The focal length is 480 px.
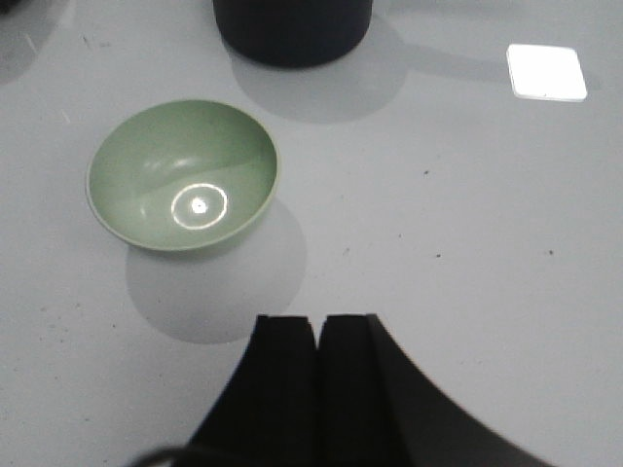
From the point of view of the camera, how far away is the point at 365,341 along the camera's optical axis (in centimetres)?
10.2

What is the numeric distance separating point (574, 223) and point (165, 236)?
328 millimetres

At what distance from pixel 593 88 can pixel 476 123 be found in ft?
0.43

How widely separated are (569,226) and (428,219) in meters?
0.11

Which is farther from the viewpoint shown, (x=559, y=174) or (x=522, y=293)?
(x=559, y=174)

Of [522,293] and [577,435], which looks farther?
[522,293]

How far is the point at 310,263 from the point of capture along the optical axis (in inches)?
14.49

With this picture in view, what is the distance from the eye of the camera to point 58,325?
1.115 feet

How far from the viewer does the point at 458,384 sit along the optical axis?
0.32m

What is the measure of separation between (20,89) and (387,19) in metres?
0.37

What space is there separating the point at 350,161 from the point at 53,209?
248 mm

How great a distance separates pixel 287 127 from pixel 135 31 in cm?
20.3

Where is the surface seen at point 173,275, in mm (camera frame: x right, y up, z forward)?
(-101, -40, 361)

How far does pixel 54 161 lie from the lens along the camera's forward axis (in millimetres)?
411

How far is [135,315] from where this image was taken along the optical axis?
34.5 centimetres

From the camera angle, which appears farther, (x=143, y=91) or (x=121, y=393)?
(x=143, y=91)

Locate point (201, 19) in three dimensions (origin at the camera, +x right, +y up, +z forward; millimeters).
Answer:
(-113, 214, 510)

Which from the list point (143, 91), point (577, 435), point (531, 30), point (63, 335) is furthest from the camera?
point (531, 30)

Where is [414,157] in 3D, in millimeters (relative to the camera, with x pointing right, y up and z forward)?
(93, 57, 423)

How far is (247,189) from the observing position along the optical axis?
0.40 meters

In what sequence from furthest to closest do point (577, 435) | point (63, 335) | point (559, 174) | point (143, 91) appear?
point (143, 91)
point (559, 174)
point (63, 335)
point (577, 435)

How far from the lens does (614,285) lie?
36.4 centimetres

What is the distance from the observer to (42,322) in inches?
13.40
